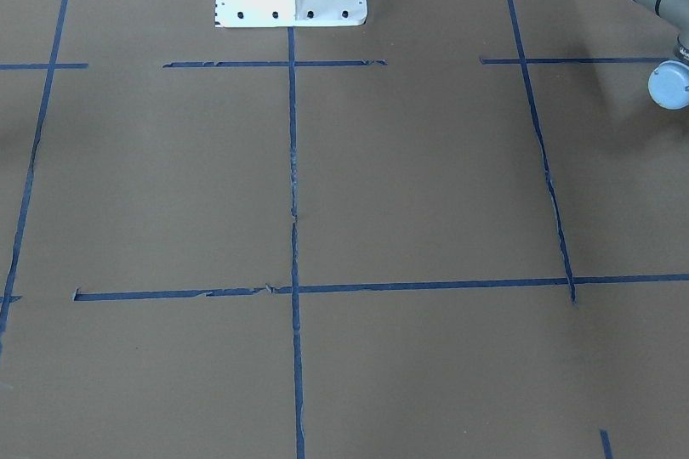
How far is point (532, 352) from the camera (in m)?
0.81
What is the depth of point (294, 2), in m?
1.01
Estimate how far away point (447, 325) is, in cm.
82.1
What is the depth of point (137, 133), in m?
0.93
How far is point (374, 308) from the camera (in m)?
0.83
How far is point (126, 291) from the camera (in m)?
0.82
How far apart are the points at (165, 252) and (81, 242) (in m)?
0.12
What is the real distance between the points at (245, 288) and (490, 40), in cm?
61.1
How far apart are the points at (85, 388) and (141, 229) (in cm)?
23.2
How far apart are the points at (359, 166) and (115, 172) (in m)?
0.38
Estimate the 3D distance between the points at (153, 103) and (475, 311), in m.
0.60
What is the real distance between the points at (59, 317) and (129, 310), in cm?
9.5
